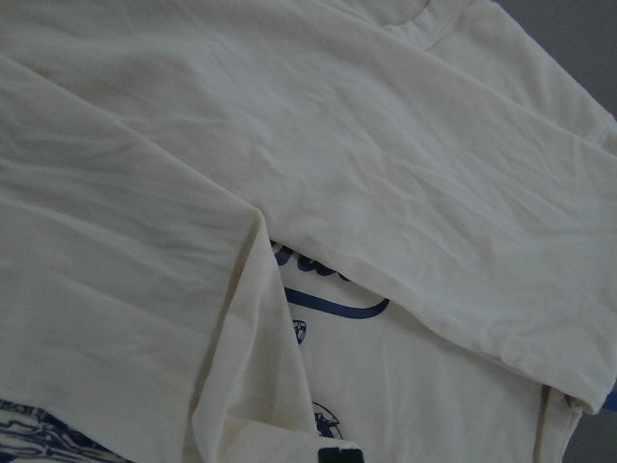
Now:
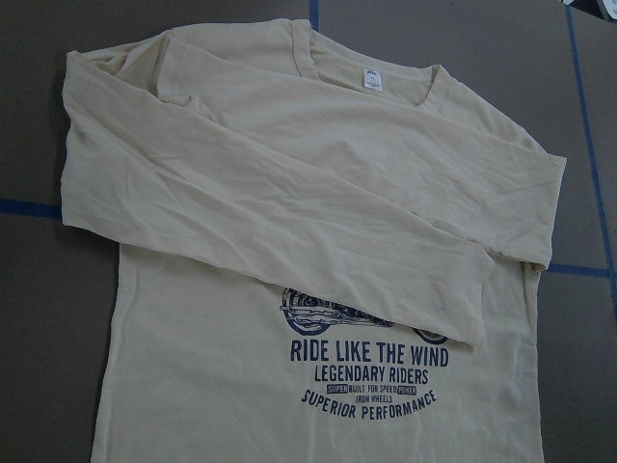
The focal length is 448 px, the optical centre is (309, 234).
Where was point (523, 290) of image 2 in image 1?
[535, 443]
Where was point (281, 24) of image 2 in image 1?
out of view
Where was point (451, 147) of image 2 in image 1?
[442, 120]
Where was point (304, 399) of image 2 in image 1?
out of view
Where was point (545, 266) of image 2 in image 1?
[591, 407]
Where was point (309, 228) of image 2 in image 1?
[23, 228]
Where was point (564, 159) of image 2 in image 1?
out of view
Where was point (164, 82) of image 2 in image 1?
out of view
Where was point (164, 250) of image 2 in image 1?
out of view
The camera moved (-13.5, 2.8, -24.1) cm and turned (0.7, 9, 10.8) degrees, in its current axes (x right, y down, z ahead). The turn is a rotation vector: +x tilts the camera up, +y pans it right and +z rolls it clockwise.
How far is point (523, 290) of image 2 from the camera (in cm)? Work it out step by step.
Match in image 1: (535, 443)
Lens distortion: small
Without the rotation = (535, 443) rotated by (-0.7, -9, -10.8) degrees = (486, 398)
Disparity in y = 398 − 290 = 108 px
Pixels from centre = 398 − 234 = 164 px
Depth = (focal length × move down − pixels from centre × move ahead) / disparity = (448 × 2.8 − 164 × (-24.1)) / 108 = (1254.4 − (-3952.4)) / 108 = 5206.8 / 108 = 48.2 cm
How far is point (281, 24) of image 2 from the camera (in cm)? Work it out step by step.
Match in image 1: out of view, so can't triangulate
Depth by eye ≈ 44.1 cm
